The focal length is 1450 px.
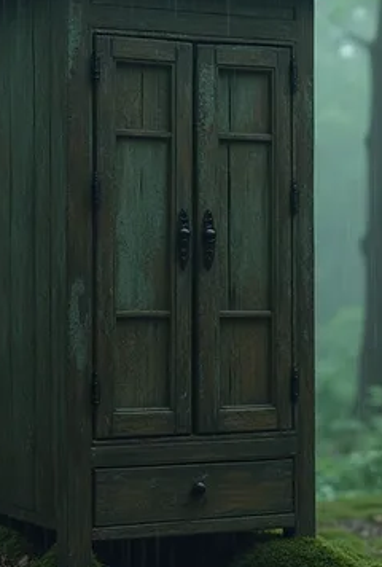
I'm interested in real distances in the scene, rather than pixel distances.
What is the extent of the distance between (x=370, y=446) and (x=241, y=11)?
11.5 meters

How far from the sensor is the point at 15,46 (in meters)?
7.22

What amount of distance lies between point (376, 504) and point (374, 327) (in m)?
7.27

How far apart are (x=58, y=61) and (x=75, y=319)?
3.90ft

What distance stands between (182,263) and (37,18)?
137cm

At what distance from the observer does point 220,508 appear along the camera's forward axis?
6970 millimetres

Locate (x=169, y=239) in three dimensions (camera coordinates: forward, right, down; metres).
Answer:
(6.85, -0.10, -0.21)

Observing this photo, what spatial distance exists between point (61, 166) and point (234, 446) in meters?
1.60

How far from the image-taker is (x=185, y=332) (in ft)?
22.6

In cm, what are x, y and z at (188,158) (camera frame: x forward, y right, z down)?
(689, -1, -60)

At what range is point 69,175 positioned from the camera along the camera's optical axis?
6552 mm

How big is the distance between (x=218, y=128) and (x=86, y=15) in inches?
34.1

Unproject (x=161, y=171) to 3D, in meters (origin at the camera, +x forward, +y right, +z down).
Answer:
(6.84, -0.14, -0.53)

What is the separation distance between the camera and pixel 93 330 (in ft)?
21.7

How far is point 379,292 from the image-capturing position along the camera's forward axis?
60.1 feet

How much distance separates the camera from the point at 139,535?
22.0 ft

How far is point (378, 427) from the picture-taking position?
18.3 meters

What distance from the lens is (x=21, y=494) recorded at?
709 cm
